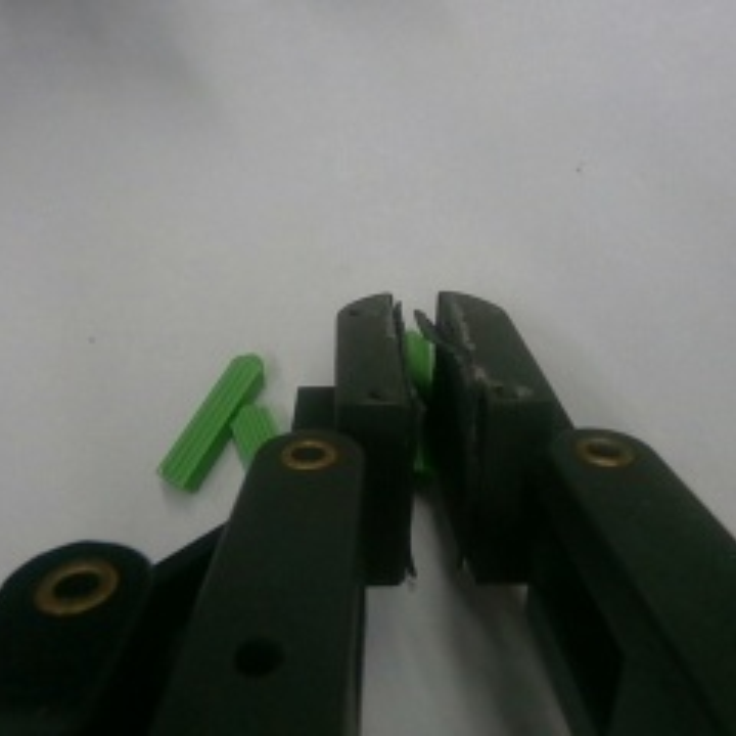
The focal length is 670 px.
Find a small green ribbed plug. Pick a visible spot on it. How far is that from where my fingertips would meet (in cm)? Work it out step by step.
Where the fingertips would meet: at (419, 406), depth ≈ 11.2 cm
Small green ribbed plug: at (197, 446), depth ≈ 10.7 cm
Ahead = object depth - fingertip depth = 10.7 - 11.2 = -0.5 cm
Right of the fingertips ≈ -3.6 cm
Down from the fingertips ≈ 0.6 cm
Total distance = √(ahead² + right² + down²) = √((-0.5)² + (-3.6)² + 0.6²) = 3.7 cm
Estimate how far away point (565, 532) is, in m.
0.066
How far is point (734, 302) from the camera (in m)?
0.111
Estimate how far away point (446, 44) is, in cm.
15.2
